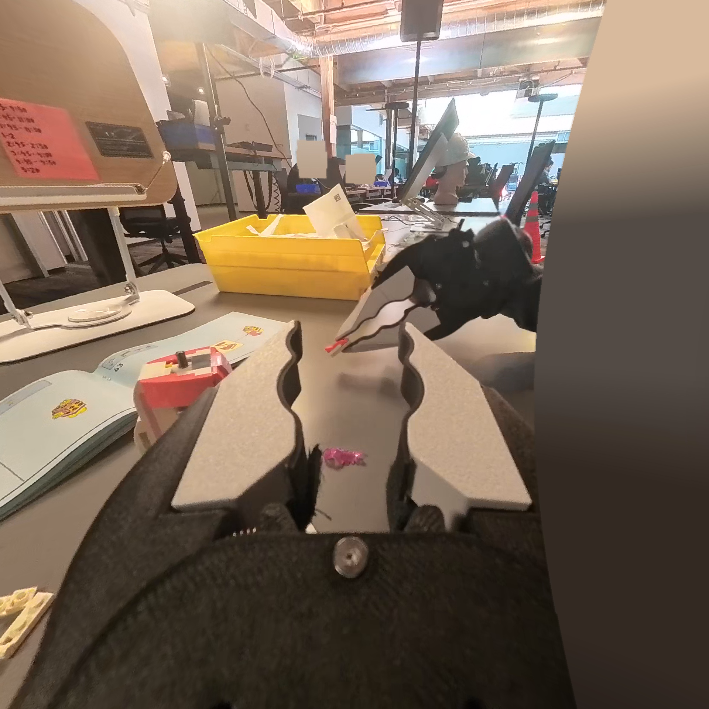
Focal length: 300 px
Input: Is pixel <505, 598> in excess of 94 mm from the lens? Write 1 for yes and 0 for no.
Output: 0
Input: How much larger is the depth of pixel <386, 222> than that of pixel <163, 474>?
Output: 1260 mm
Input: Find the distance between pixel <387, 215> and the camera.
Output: 1553 mm
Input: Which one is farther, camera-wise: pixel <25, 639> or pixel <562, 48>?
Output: pixel <562, 48>
